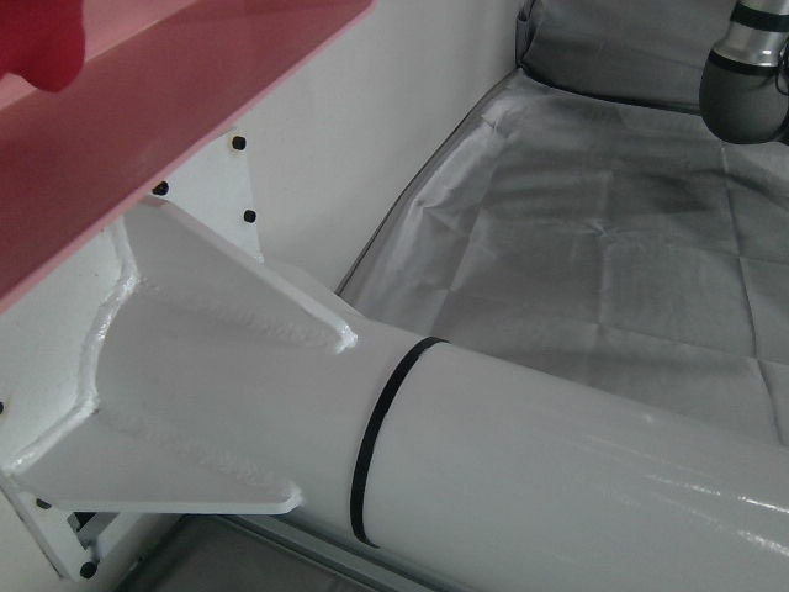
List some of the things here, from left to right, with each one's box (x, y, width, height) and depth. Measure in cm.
- white metal pipe: [14, 206, 775, 386]; 26.5 cm
- grey fabric sheet: [341, 74, 448, 369]; 81.1 cm
- grey fabric sheet: [521, 0, 214, 111]; 121.4 cm

